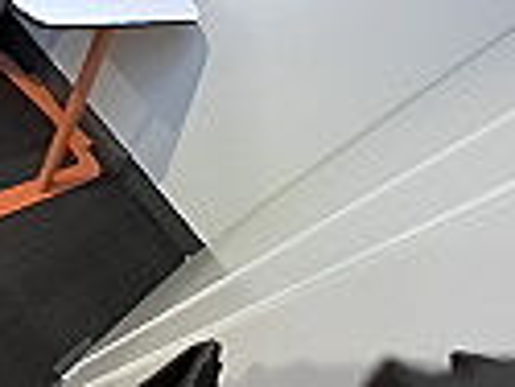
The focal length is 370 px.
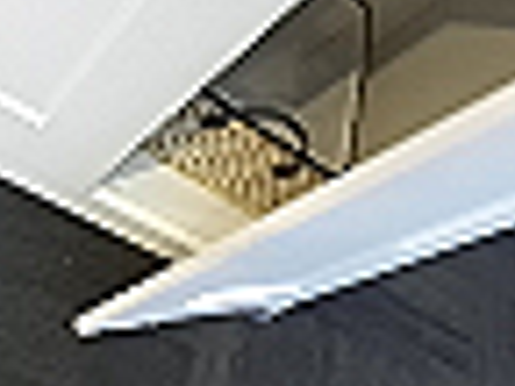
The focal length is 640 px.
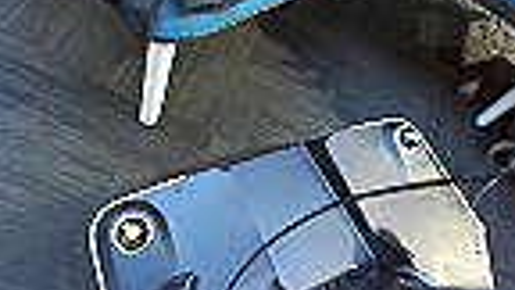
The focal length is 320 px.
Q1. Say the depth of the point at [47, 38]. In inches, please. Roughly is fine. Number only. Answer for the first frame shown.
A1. 47

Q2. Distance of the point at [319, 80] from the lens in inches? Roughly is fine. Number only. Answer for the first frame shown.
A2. 34

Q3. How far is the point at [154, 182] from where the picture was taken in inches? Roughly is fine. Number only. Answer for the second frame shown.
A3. 37

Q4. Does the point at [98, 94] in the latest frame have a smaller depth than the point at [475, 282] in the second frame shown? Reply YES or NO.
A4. YES.

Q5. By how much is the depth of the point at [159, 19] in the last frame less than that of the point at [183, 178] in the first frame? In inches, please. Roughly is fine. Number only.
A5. 30

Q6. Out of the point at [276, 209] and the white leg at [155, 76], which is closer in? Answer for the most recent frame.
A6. point at [276, 209]

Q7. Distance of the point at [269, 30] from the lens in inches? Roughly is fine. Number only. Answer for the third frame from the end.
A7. 34

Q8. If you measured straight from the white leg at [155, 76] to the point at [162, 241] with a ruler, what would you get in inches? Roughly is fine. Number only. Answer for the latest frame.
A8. 14

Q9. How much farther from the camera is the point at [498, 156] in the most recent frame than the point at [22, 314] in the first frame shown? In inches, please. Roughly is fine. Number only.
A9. 11

